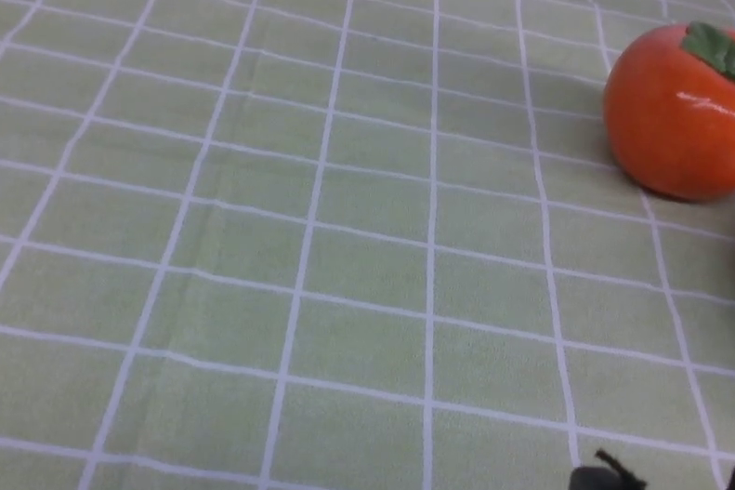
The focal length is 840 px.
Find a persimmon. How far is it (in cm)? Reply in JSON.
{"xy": [702, 112], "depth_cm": 31.6}
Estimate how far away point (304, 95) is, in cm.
36.1
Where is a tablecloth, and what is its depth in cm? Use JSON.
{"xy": [121, 293], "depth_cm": 26.1}
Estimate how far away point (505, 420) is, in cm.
25.0
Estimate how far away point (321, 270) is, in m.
0.28
